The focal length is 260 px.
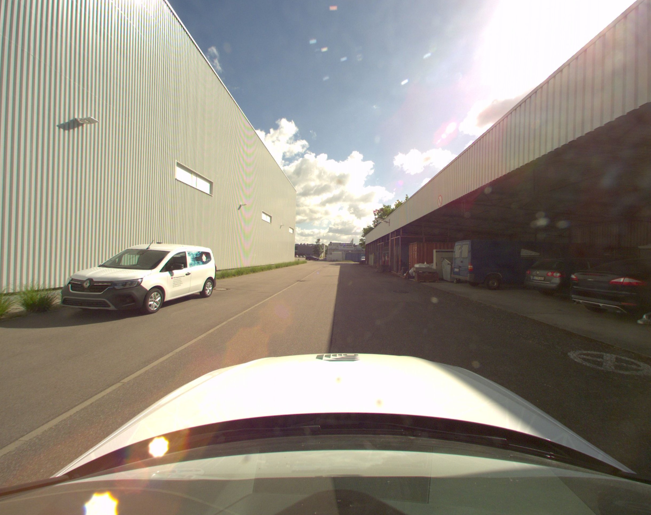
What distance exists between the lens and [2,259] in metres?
7.59

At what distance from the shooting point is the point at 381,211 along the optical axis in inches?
2363

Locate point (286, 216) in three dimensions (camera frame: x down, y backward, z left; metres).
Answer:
(-6.80, -44.25, 6.61)

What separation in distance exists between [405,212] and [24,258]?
1907 centimetres

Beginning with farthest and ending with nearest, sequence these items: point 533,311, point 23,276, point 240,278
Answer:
point 240,278 → point 23,276 → point 533,311

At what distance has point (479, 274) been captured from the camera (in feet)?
37.8

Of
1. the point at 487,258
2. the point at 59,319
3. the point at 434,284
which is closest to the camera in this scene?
the point at 59,319

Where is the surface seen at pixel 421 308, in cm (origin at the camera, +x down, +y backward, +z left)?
(147, -745, -279)

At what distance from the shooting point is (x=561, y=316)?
617cm

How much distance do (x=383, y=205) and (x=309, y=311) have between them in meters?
57.5

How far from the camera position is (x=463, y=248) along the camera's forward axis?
13.3m

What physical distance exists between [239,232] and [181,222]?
8768 millimetres

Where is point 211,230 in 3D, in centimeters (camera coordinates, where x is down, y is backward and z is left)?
(-197, -1930, 831)

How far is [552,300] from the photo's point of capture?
8.63 m

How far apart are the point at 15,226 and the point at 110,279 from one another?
15.5 feet

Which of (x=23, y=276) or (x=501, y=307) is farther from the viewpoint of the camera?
(x=23, y=276)

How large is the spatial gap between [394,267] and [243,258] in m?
14.7

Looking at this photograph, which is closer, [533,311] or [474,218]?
[533,311]

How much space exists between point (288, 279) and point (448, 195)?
11133mm

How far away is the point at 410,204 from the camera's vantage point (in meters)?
17.8

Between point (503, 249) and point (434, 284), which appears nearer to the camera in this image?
point (503, 249)

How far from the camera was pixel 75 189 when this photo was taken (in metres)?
9.52

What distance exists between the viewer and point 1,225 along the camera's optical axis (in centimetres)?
755
